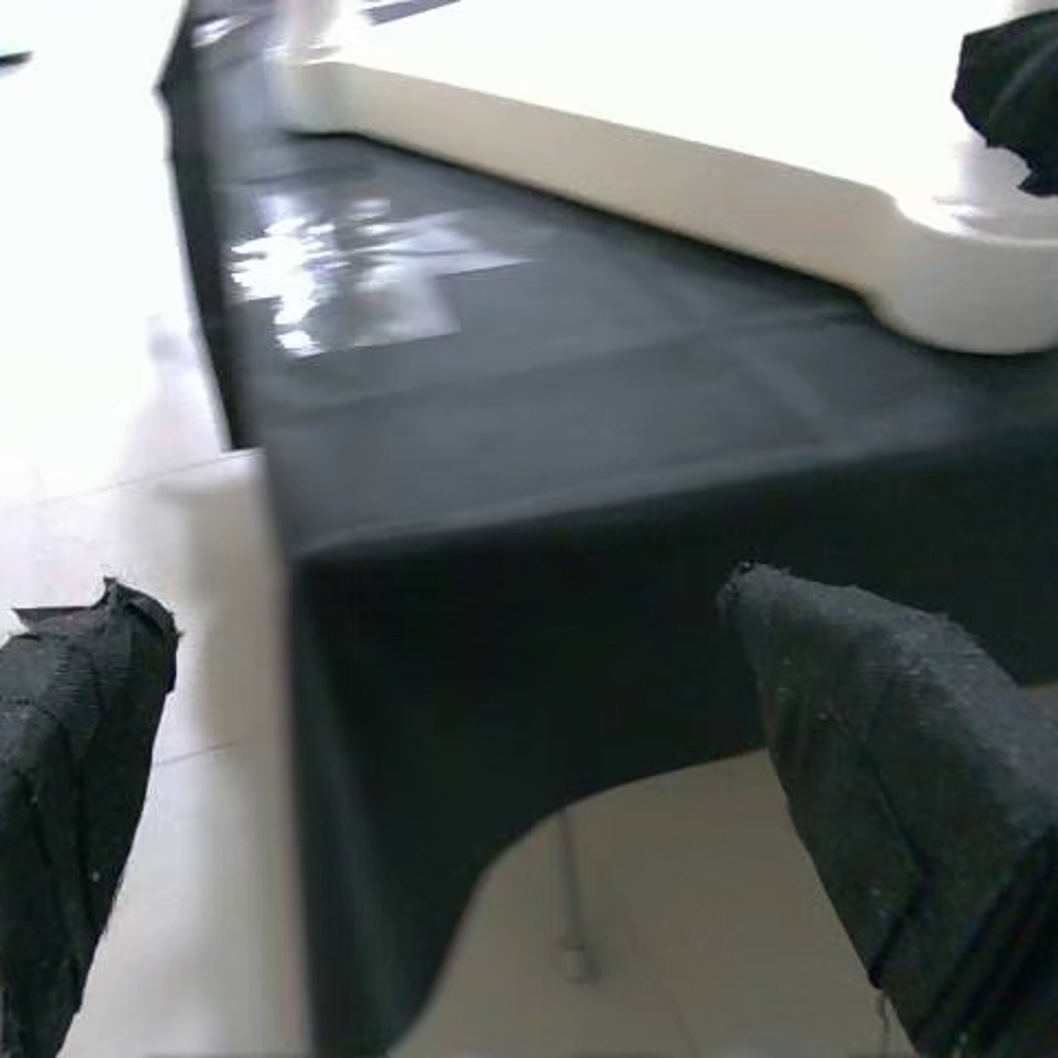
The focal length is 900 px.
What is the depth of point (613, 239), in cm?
35.5
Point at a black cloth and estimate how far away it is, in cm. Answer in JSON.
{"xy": [942, 794], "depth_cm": 6.8}
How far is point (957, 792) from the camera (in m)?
0.067
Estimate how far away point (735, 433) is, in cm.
25.1
